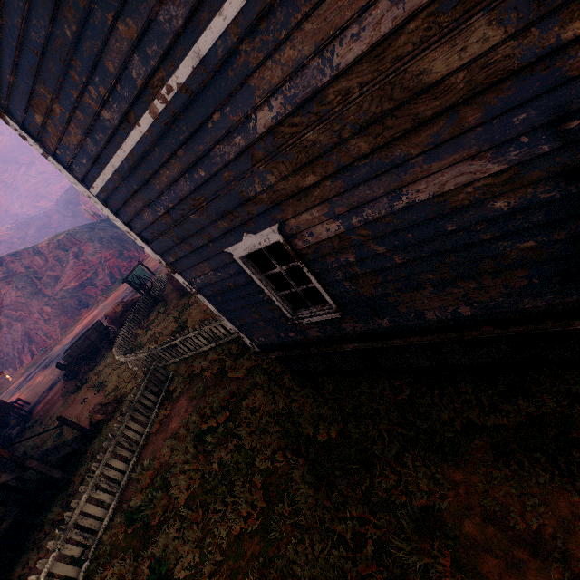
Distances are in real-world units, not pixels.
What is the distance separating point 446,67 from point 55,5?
3372 mm

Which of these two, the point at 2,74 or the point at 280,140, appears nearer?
the point at 280,140

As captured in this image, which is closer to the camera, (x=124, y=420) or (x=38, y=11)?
(x=38, y=11)

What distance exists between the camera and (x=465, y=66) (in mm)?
2004

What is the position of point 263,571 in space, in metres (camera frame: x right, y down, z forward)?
(-0.37, 3.92, 4.04)

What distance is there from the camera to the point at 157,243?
461 cm

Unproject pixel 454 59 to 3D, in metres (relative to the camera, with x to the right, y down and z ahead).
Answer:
(1.12, -1.58, 1.98)

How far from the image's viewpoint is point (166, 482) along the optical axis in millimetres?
6562

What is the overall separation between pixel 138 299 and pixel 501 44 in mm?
20643

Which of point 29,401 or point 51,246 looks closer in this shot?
point 29,401

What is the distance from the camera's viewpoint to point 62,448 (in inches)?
384

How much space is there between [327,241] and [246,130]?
4.78 feet

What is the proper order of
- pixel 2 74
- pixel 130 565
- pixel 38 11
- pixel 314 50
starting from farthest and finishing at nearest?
1. pixel 130 565
2. pixel 2 74
3. pixel 38 11
4. pixel 314 50

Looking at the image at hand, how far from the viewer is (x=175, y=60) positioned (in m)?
2.58

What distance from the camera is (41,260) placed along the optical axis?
44031 millimetres

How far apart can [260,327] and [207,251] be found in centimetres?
182

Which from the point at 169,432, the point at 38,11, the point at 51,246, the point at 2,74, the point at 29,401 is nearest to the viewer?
the point at 38,11

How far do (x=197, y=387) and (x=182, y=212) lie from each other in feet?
20.3

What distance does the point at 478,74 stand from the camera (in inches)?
78.9

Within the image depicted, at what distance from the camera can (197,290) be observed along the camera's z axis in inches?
206

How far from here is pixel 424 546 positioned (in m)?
3.47

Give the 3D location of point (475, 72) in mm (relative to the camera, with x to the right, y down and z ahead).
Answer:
(1281, -1500, 2004)

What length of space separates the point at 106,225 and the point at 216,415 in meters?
53.3
